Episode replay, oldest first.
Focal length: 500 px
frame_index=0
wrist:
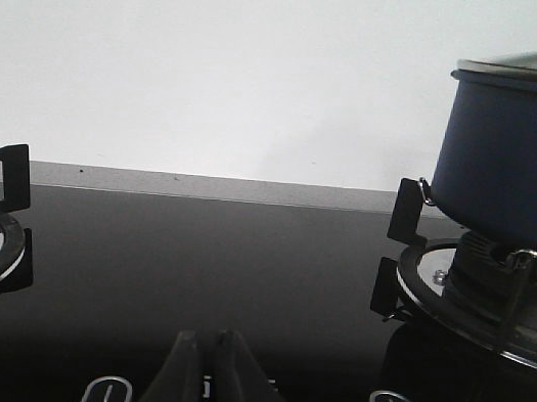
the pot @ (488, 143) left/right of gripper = right
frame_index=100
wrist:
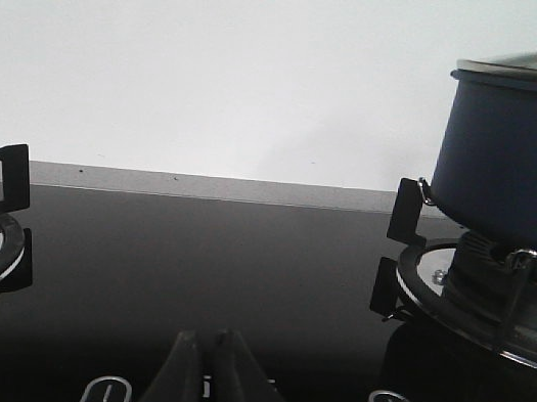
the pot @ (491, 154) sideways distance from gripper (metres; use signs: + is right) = 0.153
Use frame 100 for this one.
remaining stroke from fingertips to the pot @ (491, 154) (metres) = 0.170
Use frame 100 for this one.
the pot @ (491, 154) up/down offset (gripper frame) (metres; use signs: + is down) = -0.012
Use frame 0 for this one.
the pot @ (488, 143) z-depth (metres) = 0.275
